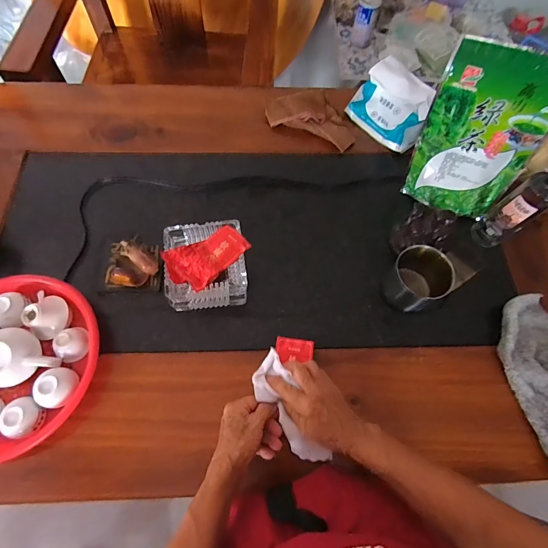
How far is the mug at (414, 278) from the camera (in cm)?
53.4
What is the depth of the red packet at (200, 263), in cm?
51.3
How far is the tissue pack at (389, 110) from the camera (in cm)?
67.8
